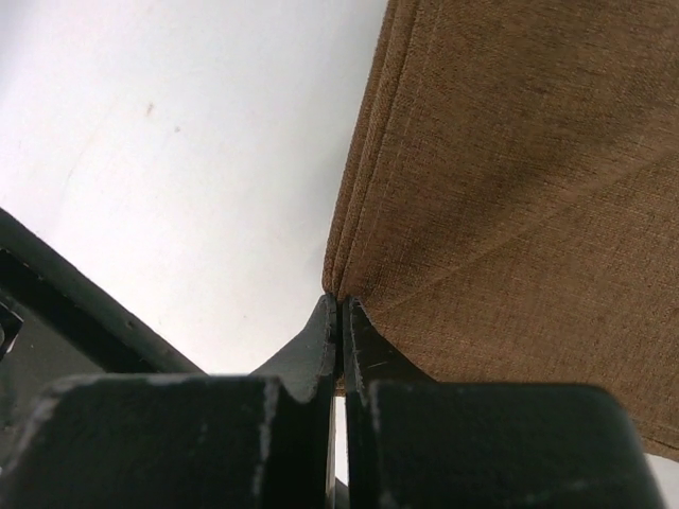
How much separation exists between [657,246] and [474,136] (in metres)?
0.09

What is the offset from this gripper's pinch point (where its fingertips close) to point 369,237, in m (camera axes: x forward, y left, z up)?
(0.010, -0.011, 0.025)

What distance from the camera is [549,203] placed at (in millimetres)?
158

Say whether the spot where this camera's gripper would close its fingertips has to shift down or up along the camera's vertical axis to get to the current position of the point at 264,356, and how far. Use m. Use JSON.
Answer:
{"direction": "down", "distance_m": 0.035}

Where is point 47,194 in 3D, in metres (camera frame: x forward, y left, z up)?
(0.206, 0.149, 0.032)

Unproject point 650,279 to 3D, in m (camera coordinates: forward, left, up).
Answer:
(0.166, -0.124, -0.009)

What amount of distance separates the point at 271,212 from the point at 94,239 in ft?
0.32

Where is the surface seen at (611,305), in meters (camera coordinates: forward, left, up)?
(0.170, -0.111, -0.020)

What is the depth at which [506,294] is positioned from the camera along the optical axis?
171 millimetres

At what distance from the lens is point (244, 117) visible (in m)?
0.18

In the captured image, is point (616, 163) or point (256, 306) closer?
point (616, 163)

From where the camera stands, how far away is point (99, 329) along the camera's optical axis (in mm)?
233

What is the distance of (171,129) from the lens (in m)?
0.19

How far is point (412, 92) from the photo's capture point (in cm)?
15.1

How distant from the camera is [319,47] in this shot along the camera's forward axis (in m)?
0.17

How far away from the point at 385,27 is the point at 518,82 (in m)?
0.05

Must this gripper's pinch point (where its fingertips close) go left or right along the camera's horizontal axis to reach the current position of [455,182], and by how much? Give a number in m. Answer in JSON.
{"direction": "right", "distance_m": 0.044}

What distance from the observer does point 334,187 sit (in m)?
0.18

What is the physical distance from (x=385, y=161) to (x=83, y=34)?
0.473ft

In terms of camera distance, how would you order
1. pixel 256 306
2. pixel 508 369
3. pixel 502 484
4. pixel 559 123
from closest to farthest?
pixel 502 484
pixel 559 123
pixel 508 369
pixel 256 306

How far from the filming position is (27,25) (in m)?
0.18

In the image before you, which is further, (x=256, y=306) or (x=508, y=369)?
(x=256, y=306)

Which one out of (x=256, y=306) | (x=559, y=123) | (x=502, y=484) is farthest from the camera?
(x=256, y=306)

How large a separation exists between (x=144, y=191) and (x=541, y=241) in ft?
0.59

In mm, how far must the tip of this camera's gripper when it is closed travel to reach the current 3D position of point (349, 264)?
17

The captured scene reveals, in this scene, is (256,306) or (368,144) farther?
(256,306)

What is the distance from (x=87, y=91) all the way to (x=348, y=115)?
0.12 m
